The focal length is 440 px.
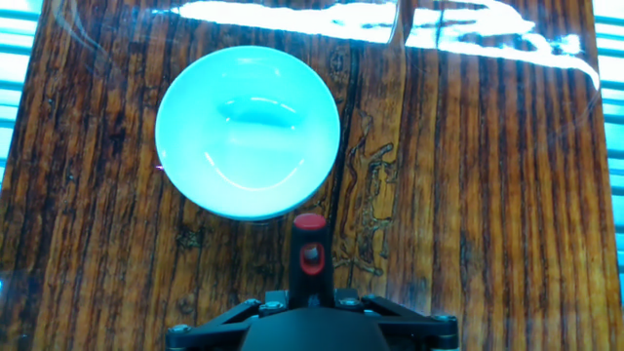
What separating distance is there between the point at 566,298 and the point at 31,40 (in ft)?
1.968

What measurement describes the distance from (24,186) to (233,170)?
201mm

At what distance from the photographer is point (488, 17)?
0.495 metres

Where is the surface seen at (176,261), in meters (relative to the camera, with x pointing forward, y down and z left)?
(0.417, 0.075, 0.131)

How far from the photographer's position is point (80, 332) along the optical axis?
39.9 centimetres

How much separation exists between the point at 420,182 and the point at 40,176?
375mm

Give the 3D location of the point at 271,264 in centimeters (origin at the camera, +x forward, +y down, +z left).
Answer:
(42.1, 7.9, 4.2)

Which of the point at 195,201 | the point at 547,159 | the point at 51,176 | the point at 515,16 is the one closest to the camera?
the point at 195,201

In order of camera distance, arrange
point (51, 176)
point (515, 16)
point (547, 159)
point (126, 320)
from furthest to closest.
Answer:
point (515, 16), point (547, 159), point (51, 176), point (126, 320)

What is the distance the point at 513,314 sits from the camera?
42.1 centimetres

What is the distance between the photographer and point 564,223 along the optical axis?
0.445 meters

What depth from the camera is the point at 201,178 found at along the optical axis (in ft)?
1.301

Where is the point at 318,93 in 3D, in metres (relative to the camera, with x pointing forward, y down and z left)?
(0.394, -0.079, -0.002)

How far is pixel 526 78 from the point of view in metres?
0.480

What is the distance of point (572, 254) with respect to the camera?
43.8 centimetres

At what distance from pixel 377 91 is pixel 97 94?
0.290m

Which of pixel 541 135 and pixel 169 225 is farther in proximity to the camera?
pixel 541 135

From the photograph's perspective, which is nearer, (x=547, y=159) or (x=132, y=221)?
(x=132, y=221)

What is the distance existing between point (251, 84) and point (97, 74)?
0.551 feet

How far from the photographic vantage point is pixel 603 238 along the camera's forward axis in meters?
0.444

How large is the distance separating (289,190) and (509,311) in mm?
240

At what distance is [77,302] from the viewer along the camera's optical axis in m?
0.406

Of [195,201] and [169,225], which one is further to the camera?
[169,225]
